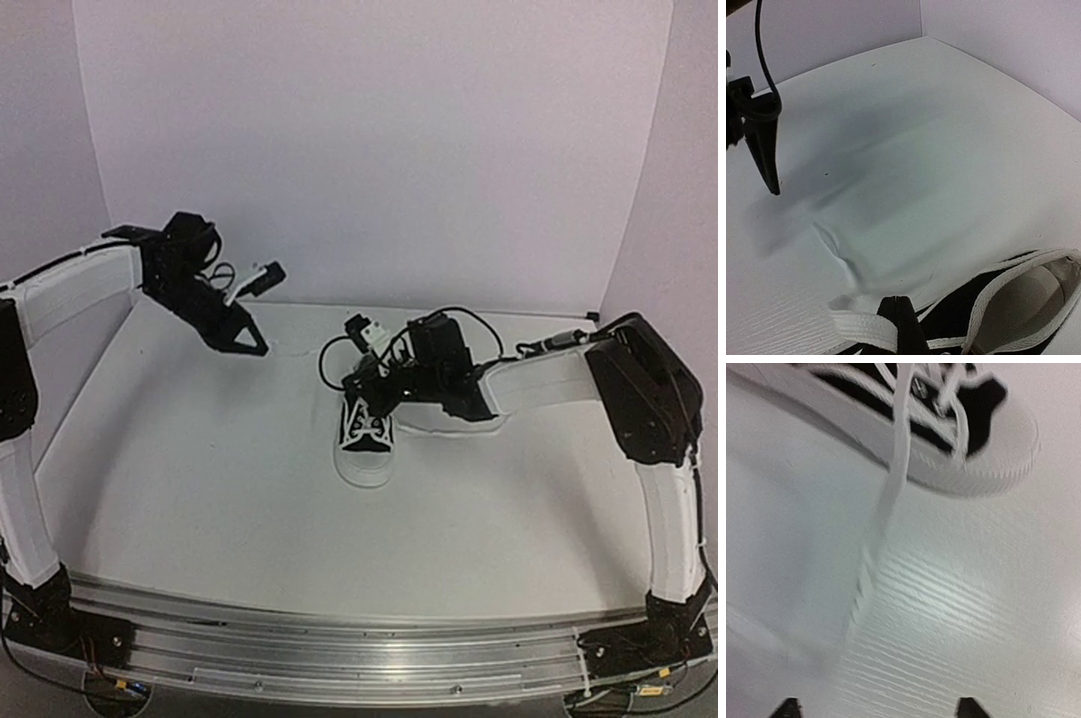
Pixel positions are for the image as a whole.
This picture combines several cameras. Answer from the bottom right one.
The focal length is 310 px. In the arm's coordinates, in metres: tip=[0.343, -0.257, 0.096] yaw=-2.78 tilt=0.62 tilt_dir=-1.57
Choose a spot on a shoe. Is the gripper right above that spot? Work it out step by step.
Shoe: at (980, 431)
Spot straight below the gripper: (846, 662)
Gap right in the picture ≈ 0.072 m
Gap up in the picture ≈ 0.137 m
Picture right, in the arm's axes = (cos(yaw), sin(yaw)) = (cos(-2.78), sin(-2.78)) = (-0.935, -0.354)
Picture up, in the arm's axes = (-sin(yaw), cos(yaw)) = (0.354, -0.935)
Move = gap right × picture right + gap up × picture up = 0.072 × (-0.935, -0.354) + 0.137 × (0.354, -0.935) = (-0.019, -0.154) m
Target = tip + move = (0.343, -0.257) + (-0.019, -0.154) = (0.324, -0.411) m
Distance to move = √((-0.019)² + (-0.154)²) = 0.155 m
Lined up (within 0.02 m)? 0.155 ≥ 0.02, so no
